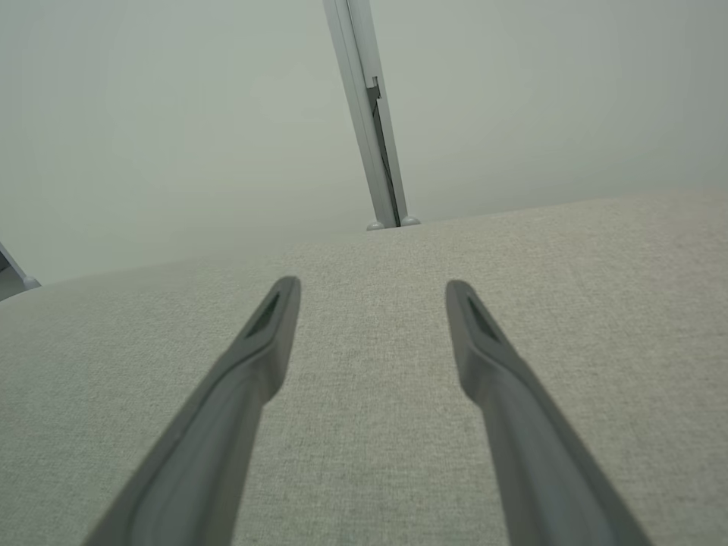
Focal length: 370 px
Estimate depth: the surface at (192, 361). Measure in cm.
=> 29.4 cm.
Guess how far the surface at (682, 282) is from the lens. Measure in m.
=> 0.246 m.
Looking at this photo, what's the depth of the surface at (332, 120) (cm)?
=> 65.1 cm.
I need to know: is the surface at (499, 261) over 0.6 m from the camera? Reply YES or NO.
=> NO.
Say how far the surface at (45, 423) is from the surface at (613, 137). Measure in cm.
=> 78.9 cm.
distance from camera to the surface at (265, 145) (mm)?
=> 695 mm.
